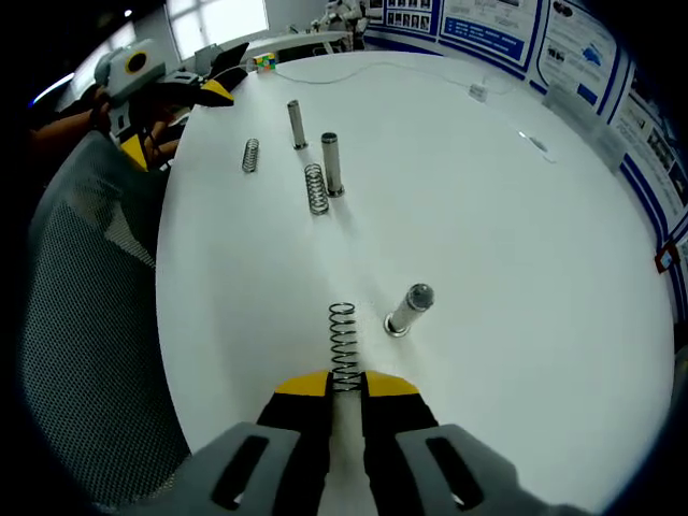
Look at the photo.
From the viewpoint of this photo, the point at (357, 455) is 102 mm away.
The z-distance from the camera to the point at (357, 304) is 146 mm.
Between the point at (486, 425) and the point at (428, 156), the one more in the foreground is the point at (486, 425).
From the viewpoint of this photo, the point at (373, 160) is 211 mm away.
